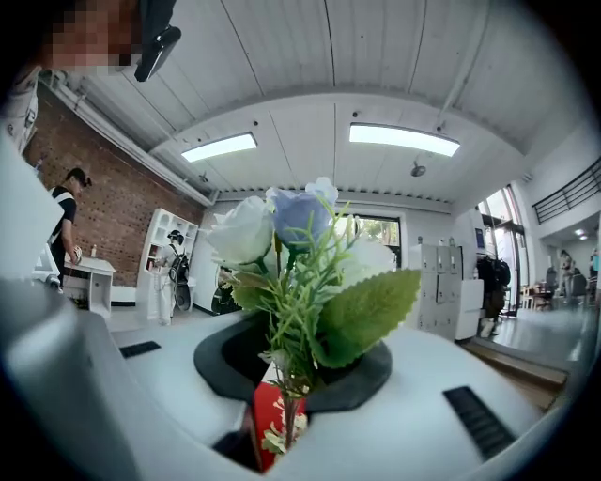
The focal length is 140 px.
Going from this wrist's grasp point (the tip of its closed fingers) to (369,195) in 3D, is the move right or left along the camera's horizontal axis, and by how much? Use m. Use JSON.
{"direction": "right", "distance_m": 1.405}

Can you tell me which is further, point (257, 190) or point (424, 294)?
point (257, 190)

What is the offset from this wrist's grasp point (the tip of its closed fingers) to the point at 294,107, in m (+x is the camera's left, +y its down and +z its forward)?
(0.030, -1.457, 1.122)

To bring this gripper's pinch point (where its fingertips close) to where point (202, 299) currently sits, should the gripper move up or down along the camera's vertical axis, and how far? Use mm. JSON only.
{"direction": "down", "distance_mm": 1378}

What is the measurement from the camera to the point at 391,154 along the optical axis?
1585 millimetres

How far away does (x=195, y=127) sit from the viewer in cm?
126.0

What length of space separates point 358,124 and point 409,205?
7.064ft

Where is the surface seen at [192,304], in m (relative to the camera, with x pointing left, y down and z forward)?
(2.482, 1.615, 2.725)

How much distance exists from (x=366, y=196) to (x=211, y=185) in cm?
347.4

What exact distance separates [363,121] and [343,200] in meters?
1.52

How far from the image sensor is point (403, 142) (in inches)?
41.02

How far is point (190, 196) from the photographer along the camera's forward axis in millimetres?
2890

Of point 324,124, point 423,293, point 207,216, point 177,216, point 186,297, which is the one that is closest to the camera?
point 324,124

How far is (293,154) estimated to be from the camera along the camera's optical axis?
6.379 feet

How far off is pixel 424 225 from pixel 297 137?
9.227 ft

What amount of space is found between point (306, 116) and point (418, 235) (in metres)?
2.75

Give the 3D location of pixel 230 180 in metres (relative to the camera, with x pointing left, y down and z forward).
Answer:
(1.458, -1.213, 2.800)

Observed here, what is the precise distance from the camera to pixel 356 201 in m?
2.59

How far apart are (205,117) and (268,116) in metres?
0.79

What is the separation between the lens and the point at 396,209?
8.140 feet

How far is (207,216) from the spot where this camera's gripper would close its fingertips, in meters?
4.05

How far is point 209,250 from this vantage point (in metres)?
3.05

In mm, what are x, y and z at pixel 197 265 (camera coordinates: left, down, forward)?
(2418, 693, 2986)

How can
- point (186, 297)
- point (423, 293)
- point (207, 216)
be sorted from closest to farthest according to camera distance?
point (423, 293) → point (186, 297) → point (207, 216)

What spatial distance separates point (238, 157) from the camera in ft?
6.86

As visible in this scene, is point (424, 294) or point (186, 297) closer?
point (424, 294)

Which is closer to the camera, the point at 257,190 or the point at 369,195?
the point at 369,195
